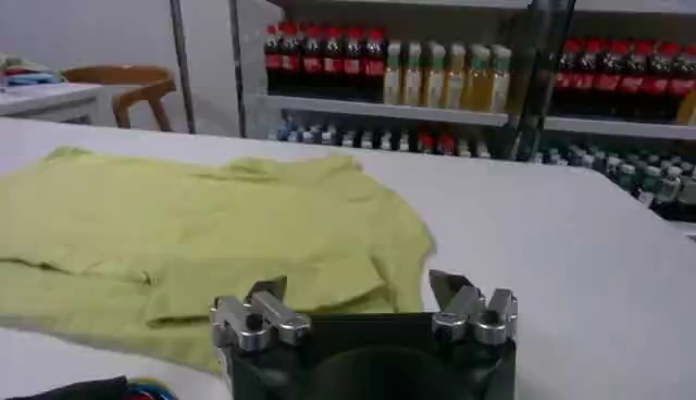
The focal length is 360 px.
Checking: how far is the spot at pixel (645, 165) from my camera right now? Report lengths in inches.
49.0 in

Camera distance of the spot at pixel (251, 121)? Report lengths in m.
1.328 m

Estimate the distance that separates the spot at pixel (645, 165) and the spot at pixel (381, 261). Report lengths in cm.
137.6 cm

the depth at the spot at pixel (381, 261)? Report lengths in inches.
12.5 in

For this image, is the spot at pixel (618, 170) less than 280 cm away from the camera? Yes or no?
yes

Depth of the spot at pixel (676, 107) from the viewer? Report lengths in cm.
115.0 cm

